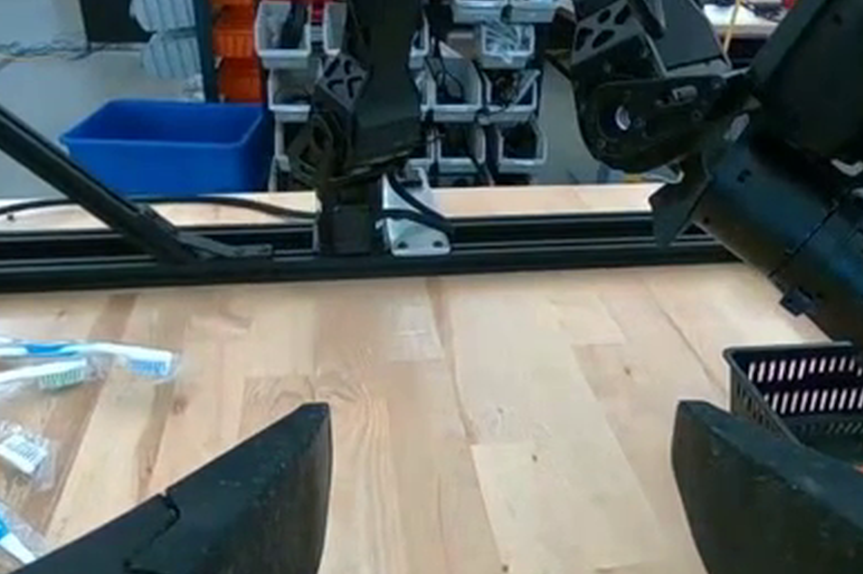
Q: Measure the gap from the fingertips to the toothbrush at x=21, y=452. (in metres) Format: JSON
A: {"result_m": 0.413}
